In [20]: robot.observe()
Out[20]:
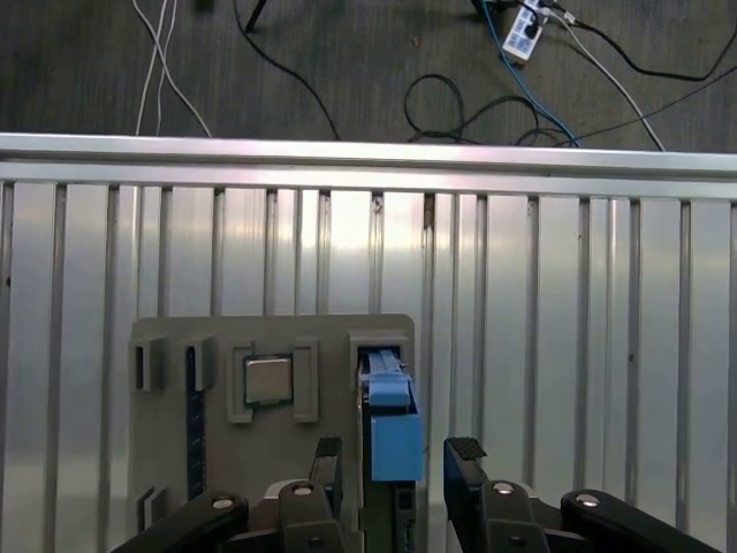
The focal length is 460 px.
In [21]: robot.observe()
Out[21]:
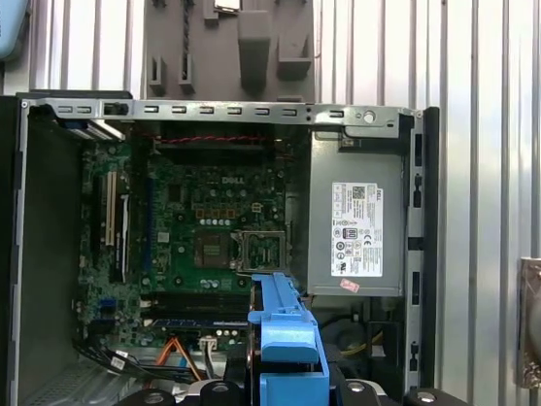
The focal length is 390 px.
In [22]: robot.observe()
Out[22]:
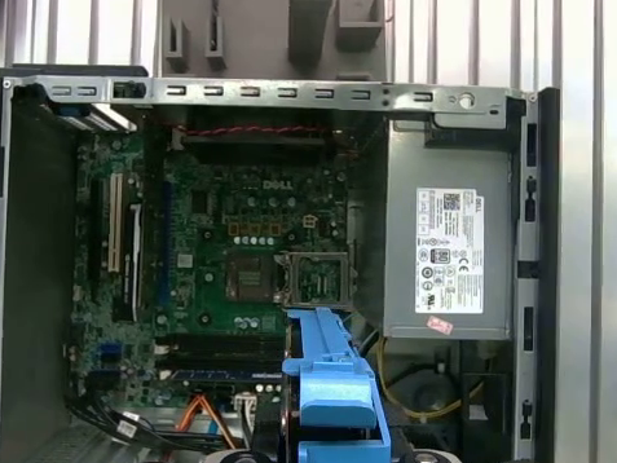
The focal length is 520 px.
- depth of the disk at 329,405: 120 millimeters
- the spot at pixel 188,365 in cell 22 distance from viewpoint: 441 millimeters
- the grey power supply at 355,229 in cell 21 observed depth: 322 millimeters
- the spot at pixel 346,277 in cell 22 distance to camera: 442 millimeters
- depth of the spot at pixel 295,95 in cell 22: 305 millimeters
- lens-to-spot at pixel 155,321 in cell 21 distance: 431 millimeters
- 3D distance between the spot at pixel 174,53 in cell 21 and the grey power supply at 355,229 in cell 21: 318 millimeters
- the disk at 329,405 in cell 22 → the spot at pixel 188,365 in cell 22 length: 348 millimeters
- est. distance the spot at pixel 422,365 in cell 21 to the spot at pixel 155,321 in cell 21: 282 millimeters
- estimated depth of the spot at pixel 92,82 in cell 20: 1191 millimeters
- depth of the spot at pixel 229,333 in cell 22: 454 millimeters
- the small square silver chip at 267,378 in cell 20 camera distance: 326 millimeters
